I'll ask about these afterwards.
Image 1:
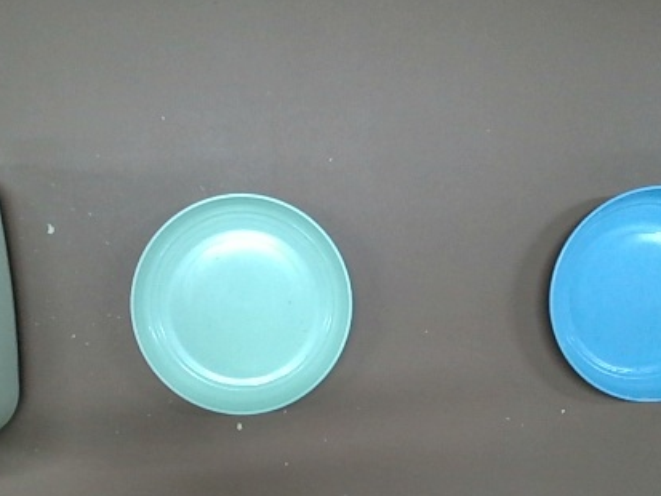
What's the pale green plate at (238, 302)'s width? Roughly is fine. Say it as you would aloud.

eight inches

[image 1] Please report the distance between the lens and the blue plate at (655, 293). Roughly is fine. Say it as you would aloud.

twenty-two inches

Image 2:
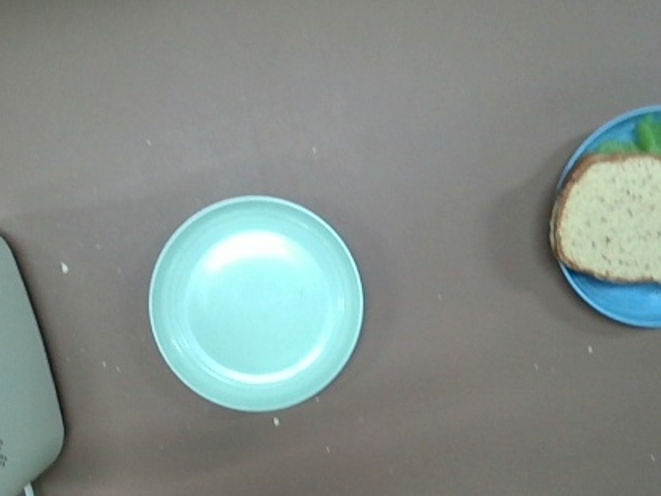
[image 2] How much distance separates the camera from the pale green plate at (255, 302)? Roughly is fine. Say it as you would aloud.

twenty-three inches

